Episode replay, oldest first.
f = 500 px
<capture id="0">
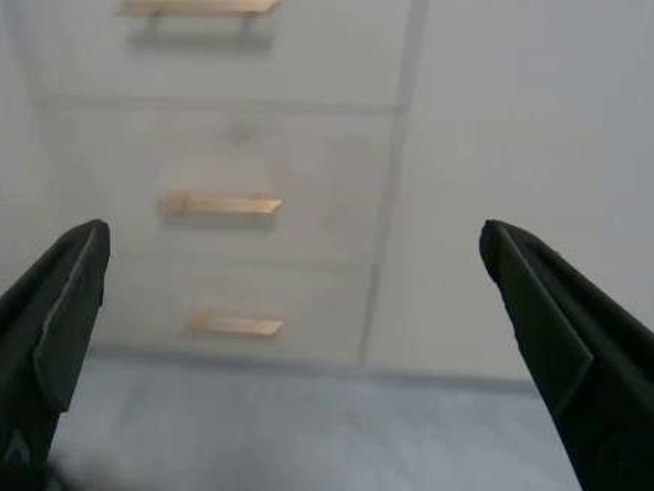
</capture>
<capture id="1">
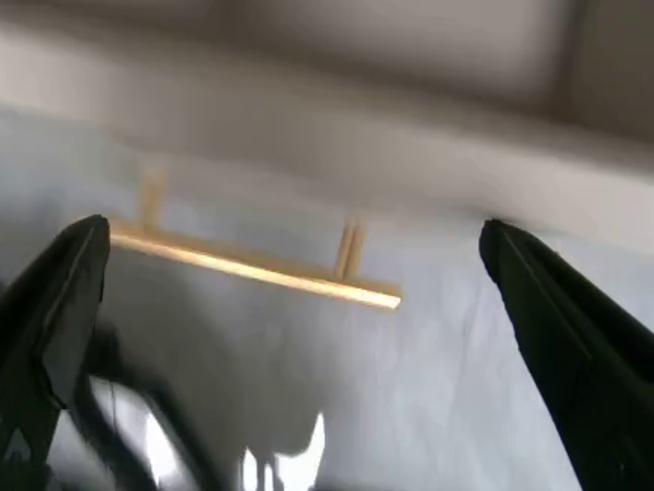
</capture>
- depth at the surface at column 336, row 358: 29.7cm
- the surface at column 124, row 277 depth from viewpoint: 28.4cm
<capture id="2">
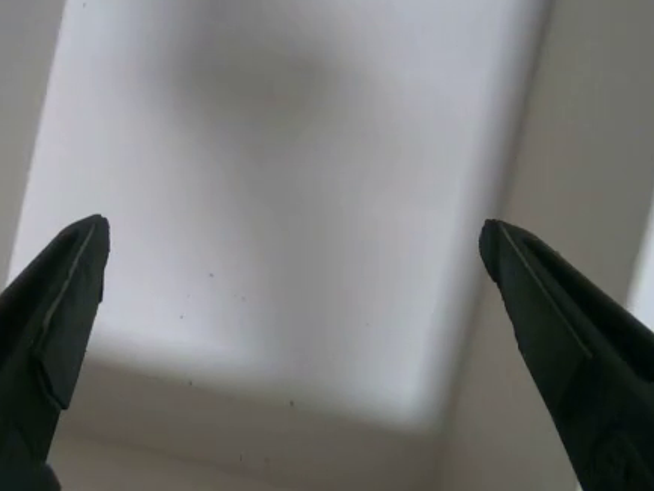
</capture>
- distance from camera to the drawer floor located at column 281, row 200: 32.6cm
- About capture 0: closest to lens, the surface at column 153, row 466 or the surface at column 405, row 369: the surface at column 153, row 466
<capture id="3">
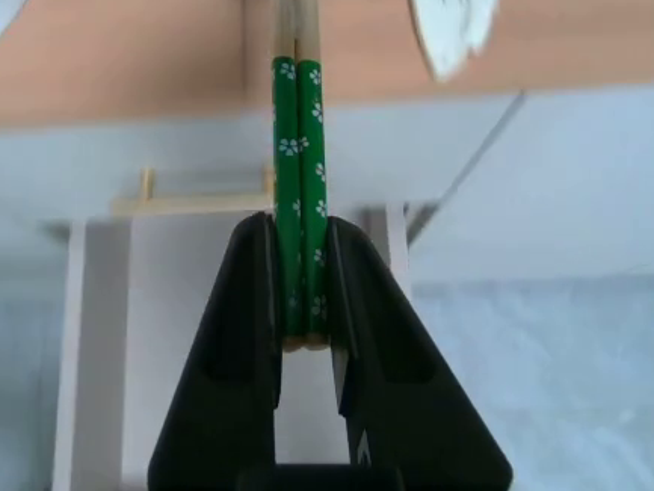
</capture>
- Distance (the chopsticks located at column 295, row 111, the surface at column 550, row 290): 96.0cm
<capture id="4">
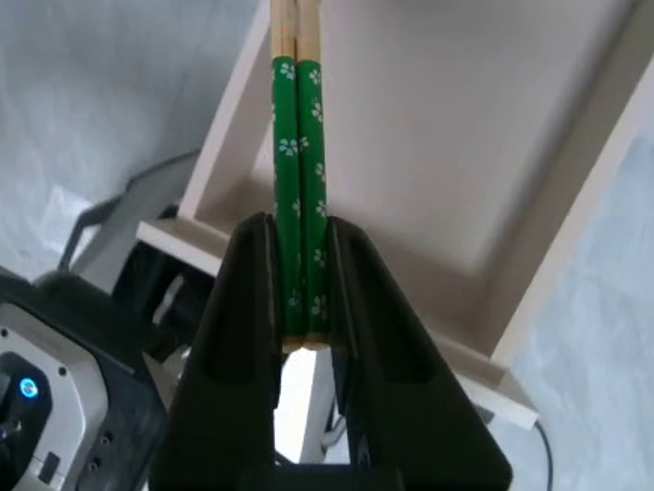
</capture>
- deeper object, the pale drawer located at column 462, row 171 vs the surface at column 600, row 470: the surface at column 600, row 470
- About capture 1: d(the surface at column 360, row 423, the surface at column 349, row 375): 3.1cm
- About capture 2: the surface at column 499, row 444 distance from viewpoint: 27.8cm
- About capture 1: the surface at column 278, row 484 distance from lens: 30.4cm
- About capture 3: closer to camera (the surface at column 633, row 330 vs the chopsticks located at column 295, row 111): the chopsticks located at column 295, row 111
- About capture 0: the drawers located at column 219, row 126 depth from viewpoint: 54.9cm
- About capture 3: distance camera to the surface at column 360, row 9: 24.9cm
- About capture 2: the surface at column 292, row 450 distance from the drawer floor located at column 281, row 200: 17.6cm
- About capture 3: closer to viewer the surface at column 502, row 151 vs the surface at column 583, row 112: the surface at column 583, row 112
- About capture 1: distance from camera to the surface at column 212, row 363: 29.3cm
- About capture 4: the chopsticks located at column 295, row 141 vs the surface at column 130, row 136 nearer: the chopsticks located at column 295, row 141
